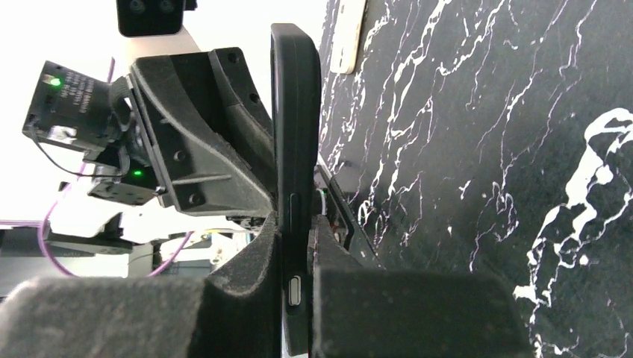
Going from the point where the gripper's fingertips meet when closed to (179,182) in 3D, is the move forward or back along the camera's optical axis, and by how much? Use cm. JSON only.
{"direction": "forward", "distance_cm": 5.3}

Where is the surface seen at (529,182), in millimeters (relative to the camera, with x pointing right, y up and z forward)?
(127, 0, 192)

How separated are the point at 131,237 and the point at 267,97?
0.40 metres

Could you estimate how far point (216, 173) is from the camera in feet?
0.64

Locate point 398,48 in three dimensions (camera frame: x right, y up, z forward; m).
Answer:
(0.089, 0.145, 0.348)

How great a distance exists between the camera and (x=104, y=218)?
0.43 m

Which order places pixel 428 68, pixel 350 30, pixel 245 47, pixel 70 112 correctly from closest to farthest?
pixel 70 112
pixel 428 68
pixel 350 30
pixel 245 47

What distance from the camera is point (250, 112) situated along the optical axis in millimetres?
208

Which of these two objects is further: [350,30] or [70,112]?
[350,30]

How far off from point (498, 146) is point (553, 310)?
0.10 meters

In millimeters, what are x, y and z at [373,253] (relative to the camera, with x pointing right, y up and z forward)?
(65, -83, 374)

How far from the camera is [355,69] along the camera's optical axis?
1.506 feet

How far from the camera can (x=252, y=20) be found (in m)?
0.63

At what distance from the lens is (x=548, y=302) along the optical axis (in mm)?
176

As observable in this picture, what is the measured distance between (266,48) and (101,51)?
308mm

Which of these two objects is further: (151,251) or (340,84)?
(151,251)

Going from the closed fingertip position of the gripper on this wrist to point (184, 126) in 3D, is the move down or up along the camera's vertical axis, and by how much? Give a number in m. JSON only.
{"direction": "up", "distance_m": 0.049}

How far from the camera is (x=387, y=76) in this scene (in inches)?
14.50

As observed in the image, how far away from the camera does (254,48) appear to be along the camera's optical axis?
25.99 inches

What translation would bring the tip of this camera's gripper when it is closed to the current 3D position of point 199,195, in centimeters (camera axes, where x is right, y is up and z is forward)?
(-6.8, 0.9, 5.8)

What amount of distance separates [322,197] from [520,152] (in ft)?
1.10

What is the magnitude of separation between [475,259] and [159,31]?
0.27m

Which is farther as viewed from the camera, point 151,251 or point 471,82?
point 151,251

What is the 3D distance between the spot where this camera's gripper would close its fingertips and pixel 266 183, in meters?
0.05

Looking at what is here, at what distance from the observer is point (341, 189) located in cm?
47.9

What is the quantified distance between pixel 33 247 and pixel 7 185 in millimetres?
228

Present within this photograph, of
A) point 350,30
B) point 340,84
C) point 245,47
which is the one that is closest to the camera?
point 350,30
